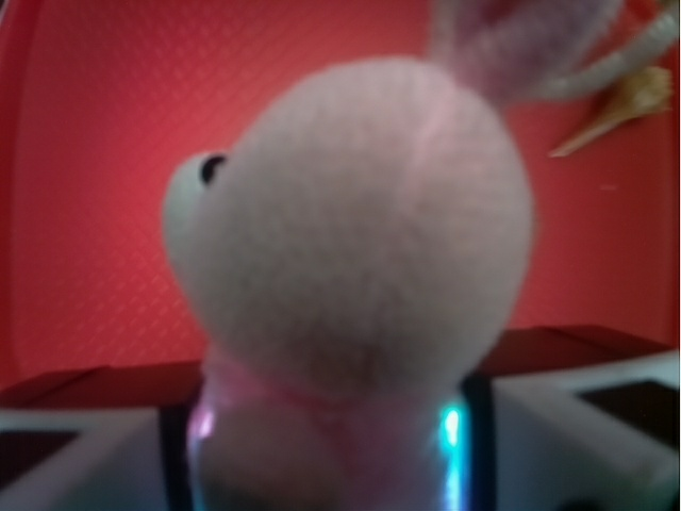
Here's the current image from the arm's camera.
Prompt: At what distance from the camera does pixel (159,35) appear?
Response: 17.4 centimetres

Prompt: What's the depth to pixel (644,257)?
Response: 18.4 centimetres

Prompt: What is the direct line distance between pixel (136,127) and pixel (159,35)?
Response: 5.0 centimetres

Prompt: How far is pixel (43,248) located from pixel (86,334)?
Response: 5.2 centimetres

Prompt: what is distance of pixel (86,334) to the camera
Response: 18.0 centimetres

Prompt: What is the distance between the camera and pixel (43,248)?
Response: 17.8 centimetres

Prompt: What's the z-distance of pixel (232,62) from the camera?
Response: 17.6 centimetres

